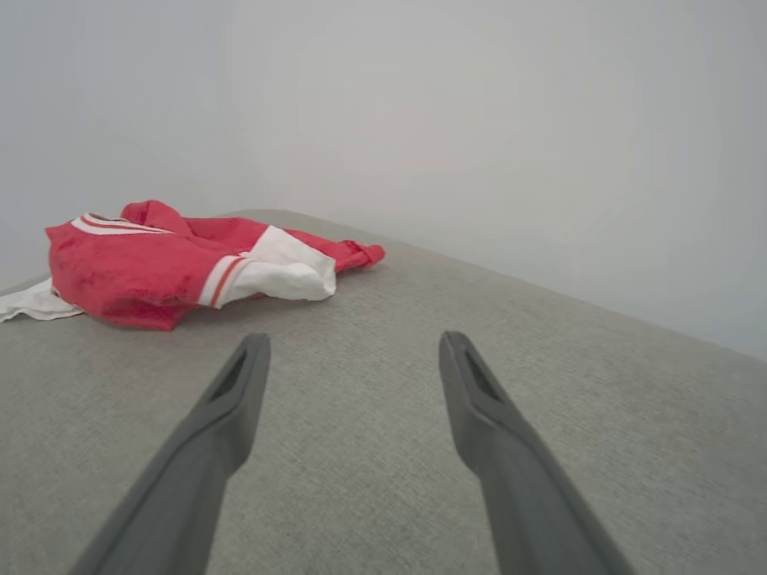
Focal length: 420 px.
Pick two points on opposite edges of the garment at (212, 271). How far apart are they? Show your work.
Actual span ≈ 23.1 cm
Opposite edges: (49, 252), (335, 286)
Span in pixels = √((335 - 49)² + (286 - 252)²) = 288 px
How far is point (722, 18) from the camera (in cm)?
31.0
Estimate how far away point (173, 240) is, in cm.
30.3
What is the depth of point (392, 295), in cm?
34.9
